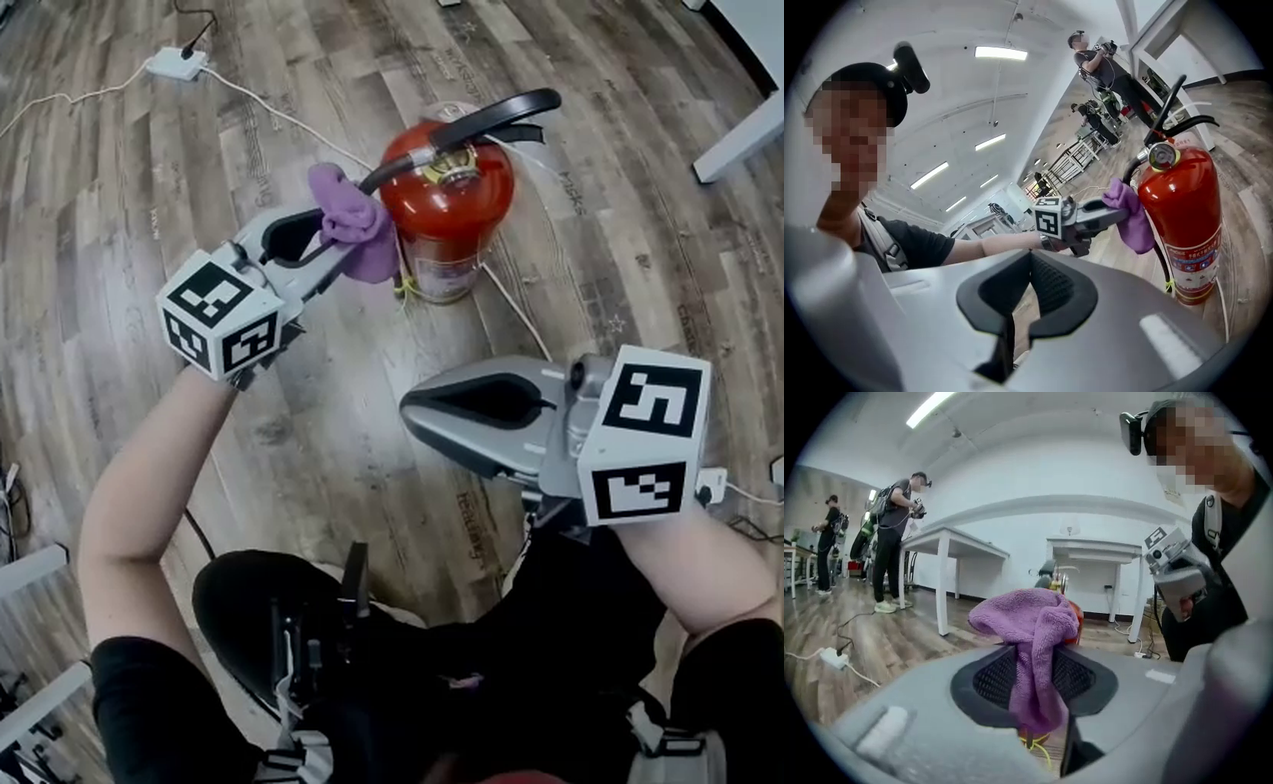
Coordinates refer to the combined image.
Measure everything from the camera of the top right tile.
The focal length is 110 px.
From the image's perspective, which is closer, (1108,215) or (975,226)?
(1108,215)

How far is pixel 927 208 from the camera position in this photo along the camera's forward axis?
4.50 meters

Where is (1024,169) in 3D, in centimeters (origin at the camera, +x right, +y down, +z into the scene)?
(-33.0, -128.4, 601.8)

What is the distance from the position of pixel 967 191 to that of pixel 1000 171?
2159mm

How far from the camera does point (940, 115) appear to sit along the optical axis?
1982 mm

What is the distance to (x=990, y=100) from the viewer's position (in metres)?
2.65

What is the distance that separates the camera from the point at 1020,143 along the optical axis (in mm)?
5138

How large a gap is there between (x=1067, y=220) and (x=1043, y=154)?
5.78 meters

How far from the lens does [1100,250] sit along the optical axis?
0.57 meters

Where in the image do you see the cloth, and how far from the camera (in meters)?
(1133, 214), 0.168 meters

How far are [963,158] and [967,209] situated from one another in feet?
9.52

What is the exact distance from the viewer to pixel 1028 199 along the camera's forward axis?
5.65m

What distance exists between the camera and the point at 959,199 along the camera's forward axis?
555.1 centimetres

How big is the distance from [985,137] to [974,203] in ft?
11.67

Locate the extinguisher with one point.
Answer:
[1182,222]

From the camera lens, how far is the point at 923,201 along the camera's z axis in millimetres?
4094

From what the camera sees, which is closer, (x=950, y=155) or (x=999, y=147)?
(x=950, y=155)

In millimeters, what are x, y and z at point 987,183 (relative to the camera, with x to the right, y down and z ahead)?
(-2401, -583, 6131)

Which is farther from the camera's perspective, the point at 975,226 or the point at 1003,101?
the point at 1003,101
